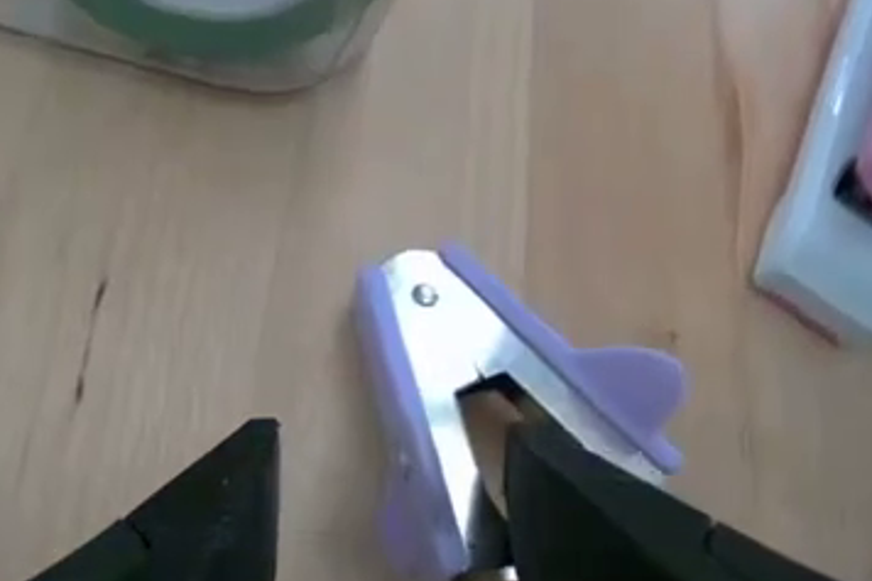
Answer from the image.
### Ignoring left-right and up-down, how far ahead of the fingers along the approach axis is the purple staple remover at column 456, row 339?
~19 mm.

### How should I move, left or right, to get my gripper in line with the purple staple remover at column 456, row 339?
Right.

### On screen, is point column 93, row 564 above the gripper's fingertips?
No.

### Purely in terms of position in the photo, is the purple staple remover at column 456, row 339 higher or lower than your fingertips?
Higher.

